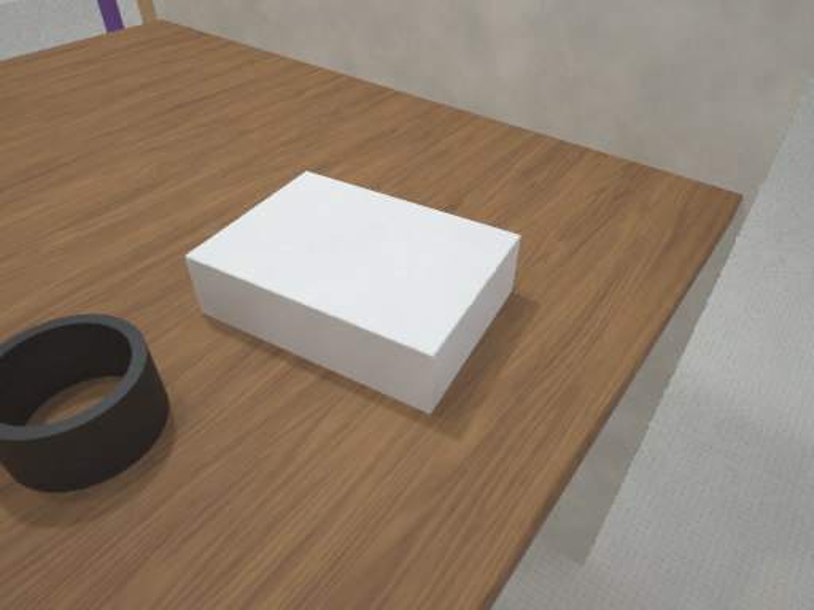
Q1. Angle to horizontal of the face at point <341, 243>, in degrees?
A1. 0°.

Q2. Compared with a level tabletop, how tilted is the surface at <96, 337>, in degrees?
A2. 90°.

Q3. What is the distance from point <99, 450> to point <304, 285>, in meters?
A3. 0.145 meters.

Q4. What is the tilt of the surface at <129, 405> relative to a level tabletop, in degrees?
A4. 90°.

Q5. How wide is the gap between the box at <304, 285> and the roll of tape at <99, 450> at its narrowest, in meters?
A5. 0.061 meters.

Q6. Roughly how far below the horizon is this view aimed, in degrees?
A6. 41°.

